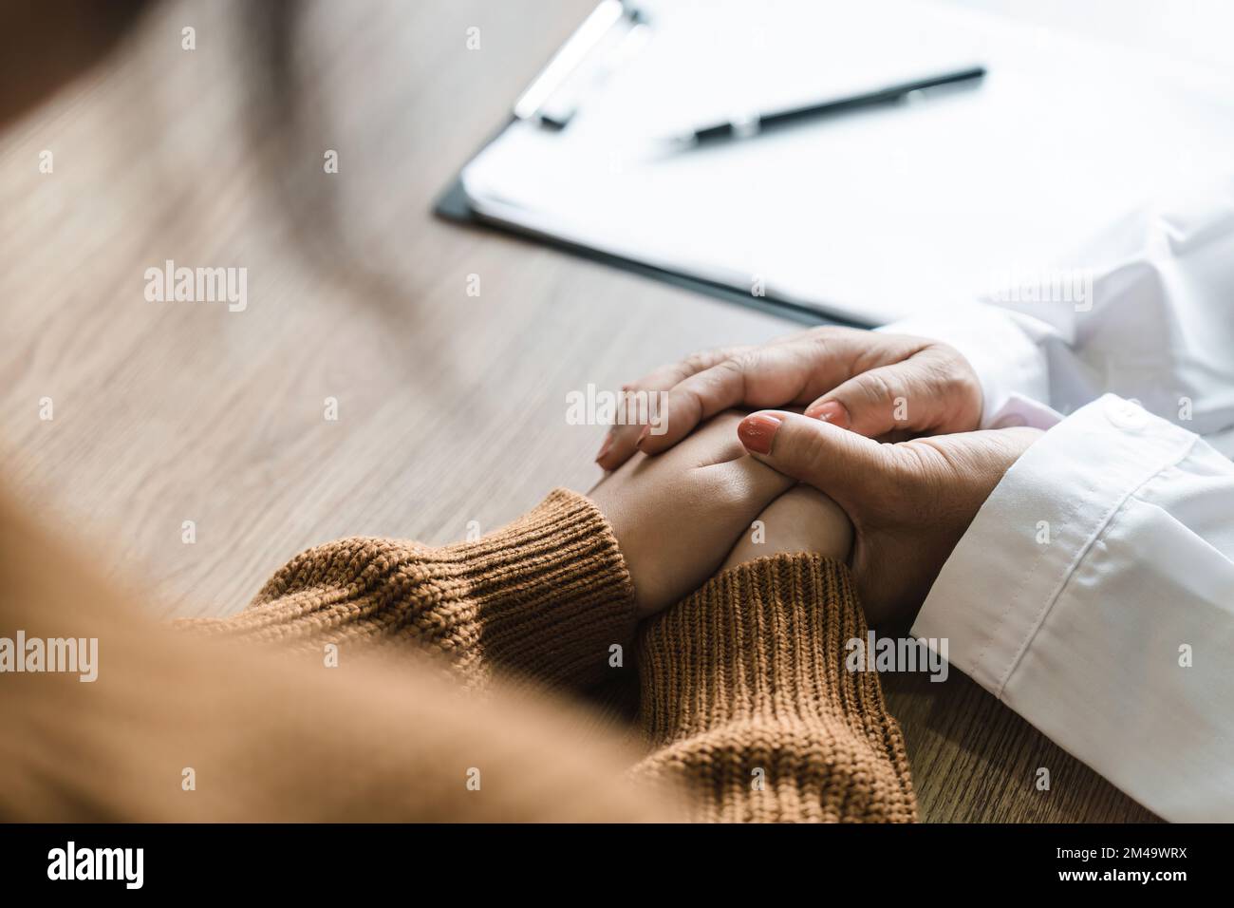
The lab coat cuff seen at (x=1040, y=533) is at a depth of 492 millimetres.
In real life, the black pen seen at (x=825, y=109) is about 150 millimetres long.
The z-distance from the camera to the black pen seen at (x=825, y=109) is 711 millimetres.
